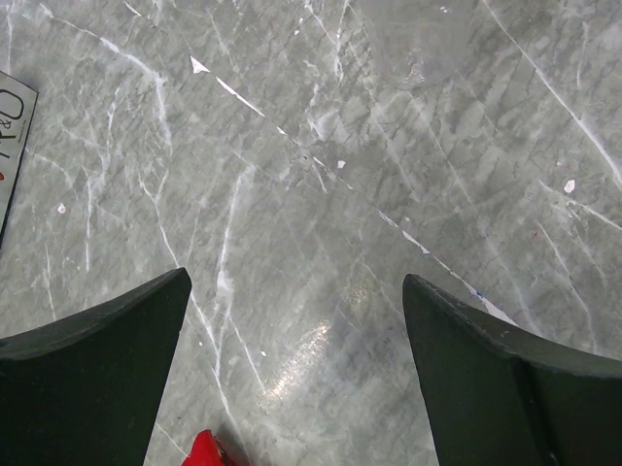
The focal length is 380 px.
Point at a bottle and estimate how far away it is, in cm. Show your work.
Position in the image: (418, 36)
Edges: (370, 44), (466, 44)
Size in the image = 466 − 370 = 96 px
True size ≈ 6.7 cm
Depth = focal length × true size ÷ size in the image = 380 × 6.7 ÷ 96 = 26.5 cm
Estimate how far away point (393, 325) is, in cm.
24.1
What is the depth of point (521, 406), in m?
0.07
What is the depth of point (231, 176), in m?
0.30
